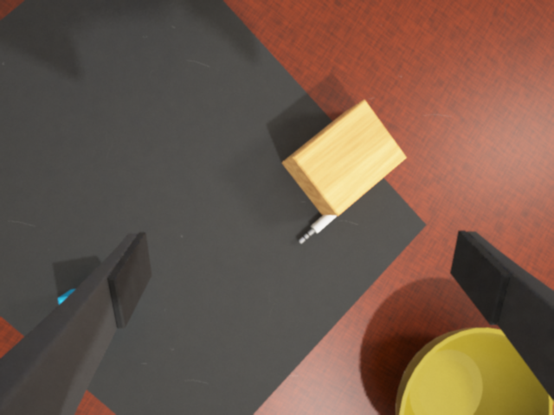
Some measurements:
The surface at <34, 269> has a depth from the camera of 250 mm.
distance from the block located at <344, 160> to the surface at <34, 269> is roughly 207 mm
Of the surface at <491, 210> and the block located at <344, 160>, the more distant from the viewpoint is the surface at <491, 210>.
